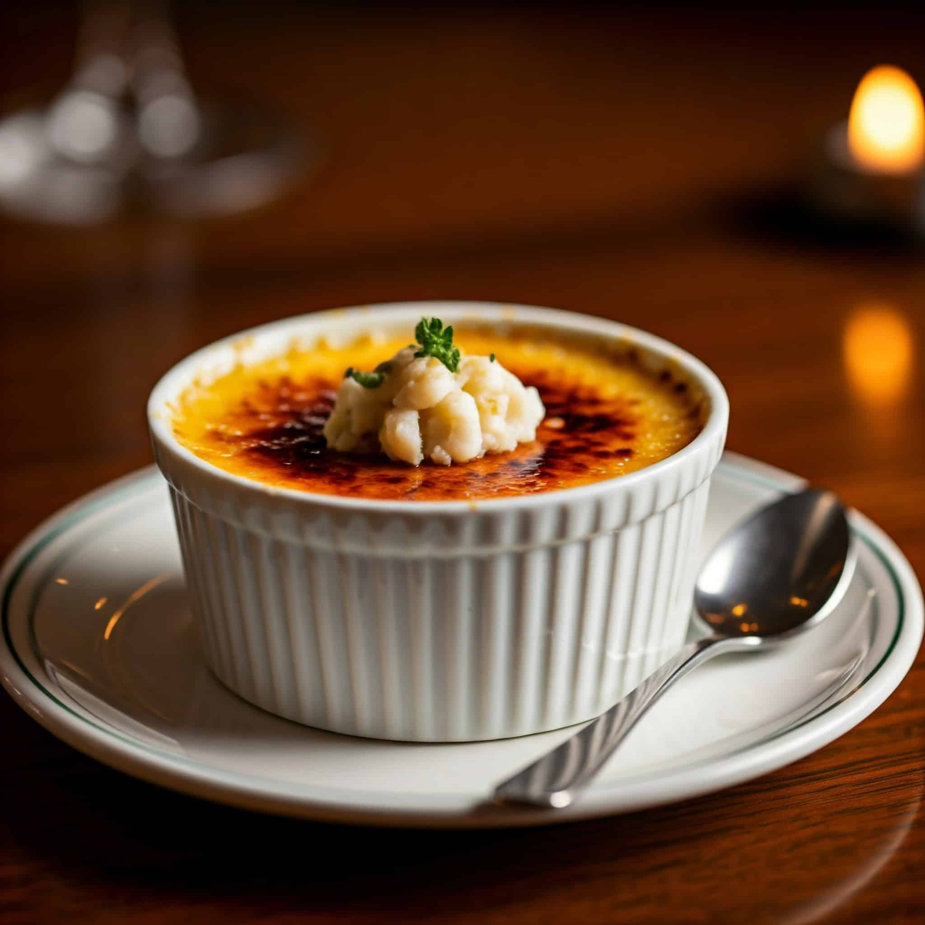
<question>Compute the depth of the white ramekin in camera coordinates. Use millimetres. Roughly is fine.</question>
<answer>286</answer>
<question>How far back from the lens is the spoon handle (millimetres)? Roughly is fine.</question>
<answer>281</answer>
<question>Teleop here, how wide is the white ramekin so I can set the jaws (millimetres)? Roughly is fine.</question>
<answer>79</answer>
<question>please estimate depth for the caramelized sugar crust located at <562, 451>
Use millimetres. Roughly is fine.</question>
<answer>316</answer>
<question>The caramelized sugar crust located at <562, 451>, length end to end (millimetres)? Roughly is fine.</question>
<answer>90</answer>
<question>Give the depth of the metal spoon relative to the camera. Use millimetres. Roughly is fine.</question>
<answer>323</answer>
